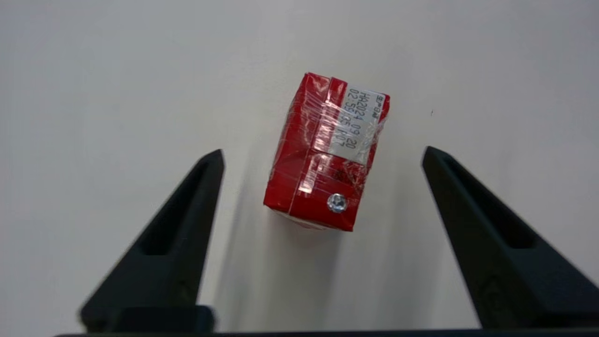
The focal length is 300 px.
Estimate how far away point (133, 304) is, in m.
0.06
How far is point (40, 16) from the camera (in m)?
0.19
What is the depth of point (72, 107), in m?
0.18
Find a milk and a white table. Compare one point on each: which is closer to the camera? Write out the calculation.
Milk: pixel (325, 155), depth ≈ 9.7 cm
White table: pixel (93, 70), depth ≈ 18.3 cm
Comparison: 9.7 < 18.3
Answer: milk
